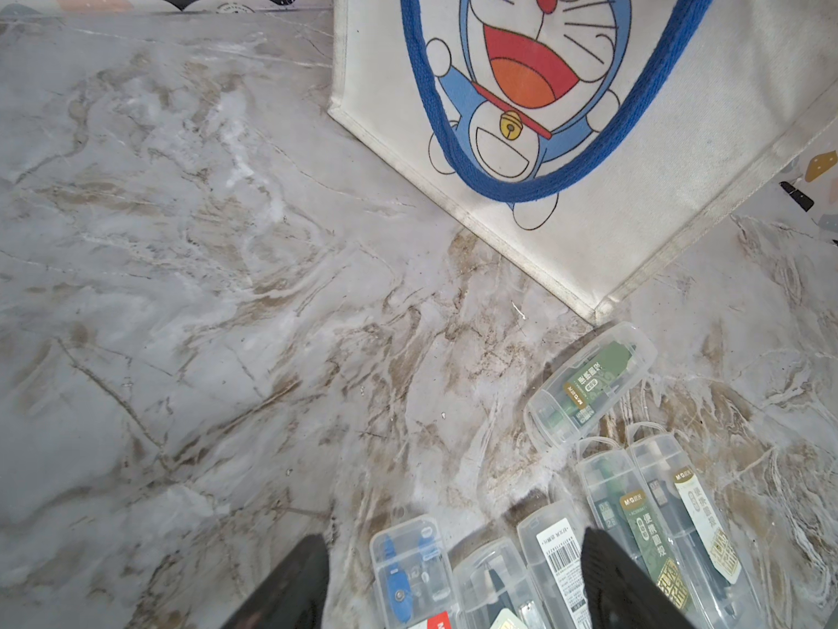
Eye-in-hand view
does the white barcode label at (558,542) fall within 9.8 inches of gripper tips Answer: Yes
